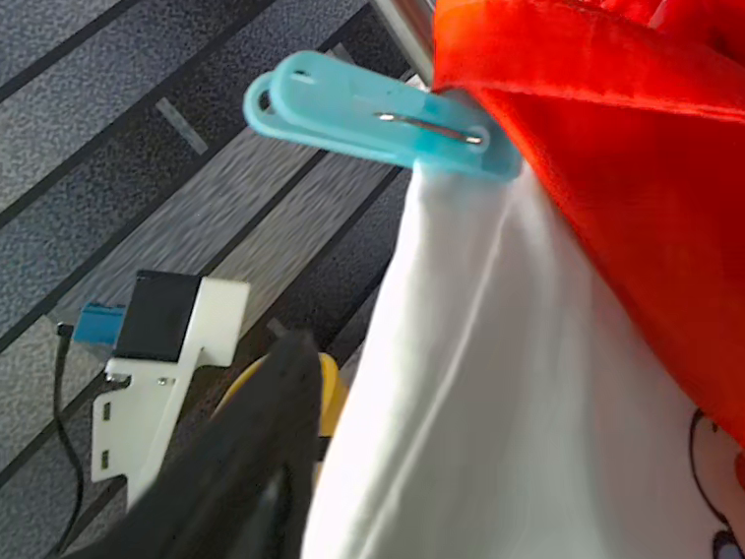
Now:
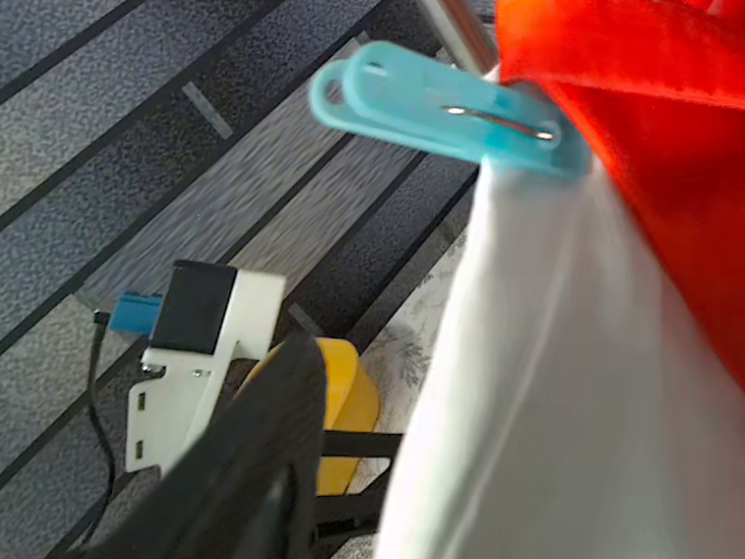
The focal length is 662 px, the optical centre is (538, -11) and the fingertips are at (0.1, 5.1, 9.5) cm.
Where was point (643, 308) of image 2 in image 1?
[573, 304]
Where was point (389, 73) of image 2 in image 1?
[316, 81]
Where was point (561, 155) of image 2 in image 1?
[490, 159]
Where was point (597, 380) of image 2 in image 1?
[526, 375]
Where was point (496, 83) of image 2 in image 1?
[428, 90]
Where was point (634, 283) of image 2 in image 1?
[562, 281]
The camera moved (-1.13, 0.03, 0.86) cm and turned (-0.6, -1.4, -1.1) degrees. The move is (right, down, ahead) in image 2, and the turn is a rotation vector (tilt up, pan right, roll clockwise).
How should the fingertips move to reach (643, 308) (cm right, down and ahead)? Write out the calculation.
In image 1: (573, 304)
Lens distortion: small
With the camera's turn undone = (573, 304) rotated by (0.6, 1.4, 1.1) degrees = (583, 297)
Parallax in x = 583 - 643 = -60 px
Pixels from centre = 583 - 538 = 45 px
Depth = (focal length · move right - pixels from centre · move ahead) / parallax = (662 · (-1.13) - 45 · 0.86) / (-60) = (-748.06 - 38.7) / (-60) = -786.76 / (-60) = 13.1 cm
Right of the camera ≈ 2.1 cm
Down from the camera ≈ 5.9 cm
Offset = (right, down, depth) - fingertips = (2.1, 5.9, 13.1) - (0.1, 5.1, 9.5) = (2.0, 0.8, 3.6) cm
If I closed now, would that point be between the fingertips? no
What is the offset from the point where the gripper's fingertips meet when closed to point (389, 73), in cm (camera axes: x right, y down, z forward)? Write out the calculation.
In image 1: (316, 81)
Lens distortion: small
With the camera's turn undone = (316, 81) rotated by (0.6, 1.4, 1.1) degrees = (333, 69)
Parallax in x = 333 - 389 = -56 px
Pixels from centre = 333 - 538 = -205 px
Depth = (focal length · move right - pixels from centre · move ahead) / parallax = (662 · (-1.13) - (-205) · 0.86) / (-56) = (-748.06 - (-176.3)) / (-56) = -571.76 / (-56) = 10.2 cm
Right of the camera = (x - centre x) · depth / focal length = (389 - 538) · 10.2 / 662 = -2.3 cm
Down from the camera = (y - centre y) · depth / focal length = (73 - (-11)) · 10.2 / 662 = 1.3 cm
Offset = (right, down, depth) - fingertips = (-2.3, 1.3, 10.2) - (0.1, 5.1, 9.5) = (-2.4, -3.8, 0.7) cm
If I closed now, would that point be between the fingertips? no
